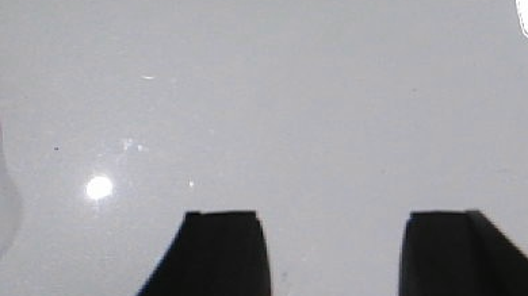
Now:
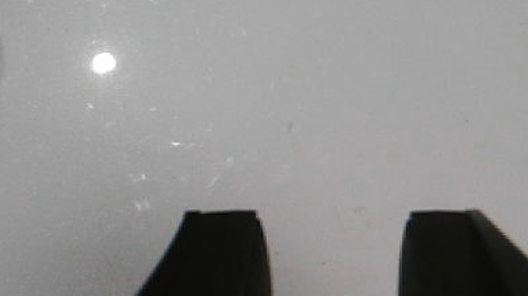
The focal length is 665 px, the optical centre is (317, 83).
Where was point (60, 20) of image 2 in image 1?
[75, 174]
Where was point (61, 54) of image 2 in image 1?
[75, 207]
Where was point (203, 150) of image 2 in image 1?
hidden
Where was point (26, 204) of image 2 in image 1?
out of view
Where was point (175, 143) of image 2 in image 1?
hidden
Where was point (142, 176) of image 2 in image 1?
out of view
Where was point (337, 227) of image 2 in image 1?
out of view
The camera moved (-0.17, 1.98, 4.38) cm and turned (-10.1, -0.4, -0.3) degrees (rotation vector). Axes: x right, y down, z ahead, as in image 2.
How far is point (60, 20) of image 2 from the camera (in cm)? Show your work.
Same point in image 1: (75, 174)
Lens distortion: small
Corrected for the turn = (75, 174) rotated by (10.1, 0.4, 0.3) degrees = (82, 55)
Disparity in y = 55 - 20 = 35 px
Pixels from centre = 55 - 83 = -28 px
Depth = (focal length · move down - pixels from centre · move ahead) / disparity = (665 · 1.98 - (-28) · 4.38) / 35 = (1316.7 - (-122.64)) / 35 = 1439.34 / 35 = 41.1 cm
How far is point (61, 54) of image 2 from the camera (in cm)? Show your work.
Same point in image 1: (75, 207)
Lens distortion: small
Corrected for the turn = (75, 207) rotated by (10.1, 0.4, 0.3) degrees = (84, 87)
Disparity in y = 87 - 54 = 33 px
Pixels from centre = 87 - 83 = 4 px
Depth = (focal length · move down - pixels from centre · move ahead) / disparity = (665 · 1.98 - 4 · 4.38) / 33 = (1316.7 - 17.52) / 33 = 1299.18 / 33 = 39.4 cm
